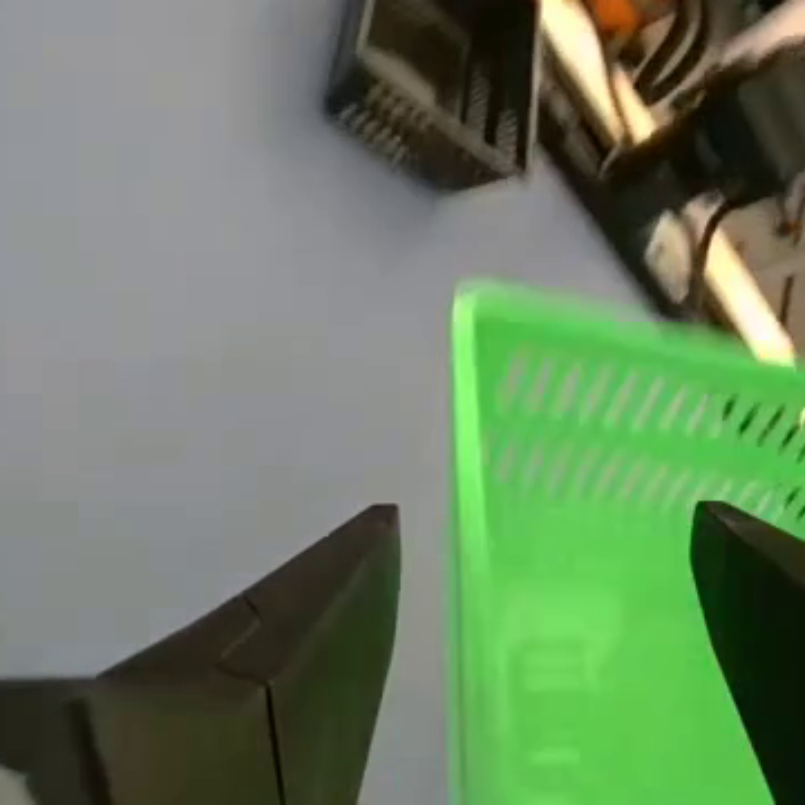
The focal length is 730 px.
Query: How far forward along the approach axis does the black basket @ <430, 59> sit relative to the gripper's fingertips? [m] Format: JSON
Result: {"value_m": 0.379}
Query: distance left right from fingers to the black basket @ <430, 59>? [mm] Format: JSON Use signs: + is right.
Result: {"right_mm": -37}
